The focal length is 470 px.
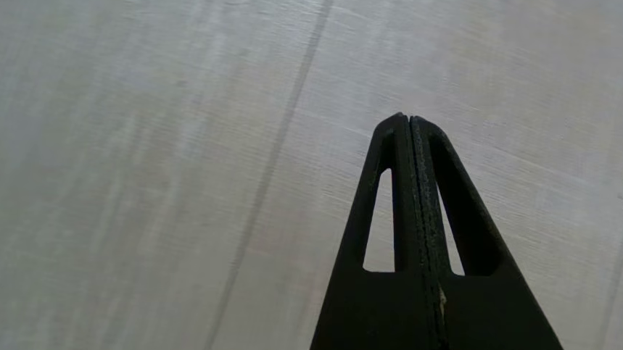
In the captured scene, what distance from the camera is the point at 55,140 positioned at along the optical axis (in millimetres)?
238

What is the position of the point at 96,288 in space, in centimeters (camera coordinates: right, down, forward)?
(-10.1, 5.3, 23.9)

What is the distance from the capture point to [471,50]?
23.9cm

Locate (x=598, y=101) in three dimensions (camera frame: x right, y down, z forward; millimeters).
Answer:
(158, -41, 244)

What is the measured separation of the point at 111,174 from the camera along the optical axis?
0.240m

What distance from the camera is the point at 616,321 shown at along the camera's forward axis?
249mm

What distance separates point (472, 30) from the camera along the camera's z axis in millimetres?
239

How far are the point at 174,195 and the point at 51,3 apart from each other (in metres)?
0.105

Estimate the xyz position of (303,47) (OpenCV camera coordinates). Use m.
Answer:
(-0.004, -0.064, 0.235)

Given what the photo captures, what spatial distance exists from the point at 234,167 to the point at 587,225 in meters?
0.191

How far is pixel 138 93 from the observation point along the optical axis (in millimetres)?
234

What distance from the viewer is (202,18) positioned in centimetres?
23.3

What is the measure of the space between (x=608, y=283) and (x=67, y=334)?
0.277 metres

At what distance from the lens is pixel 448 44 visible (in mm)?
239

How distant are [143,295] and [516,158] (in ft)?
0.650

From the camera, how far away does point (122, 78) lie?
23.4 cm

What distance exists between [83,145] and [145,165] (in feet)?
0.098

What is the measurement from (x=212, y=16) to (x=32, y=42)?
8.3 centimetres
